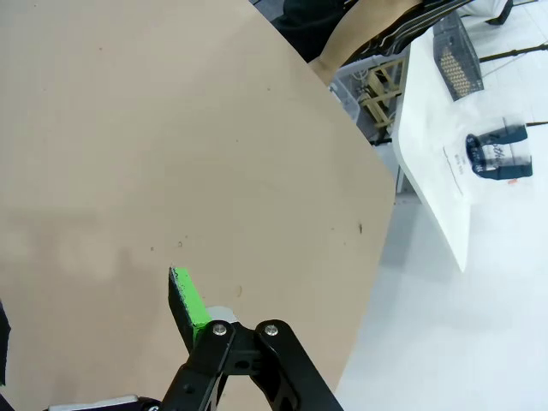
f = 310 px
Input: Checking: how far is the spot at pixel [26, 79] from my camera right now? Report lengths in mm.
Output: I'd estimate 227 mm.
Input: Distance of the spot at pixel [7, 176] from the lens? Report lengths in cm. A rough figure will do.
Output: Around 22 cm.
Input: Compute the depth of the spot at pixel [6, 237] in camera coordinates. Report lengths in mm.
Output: 214 mm or so.
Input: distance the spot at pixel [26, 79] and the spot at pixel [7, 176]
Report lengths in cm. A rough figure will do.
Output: Around 11 cm.
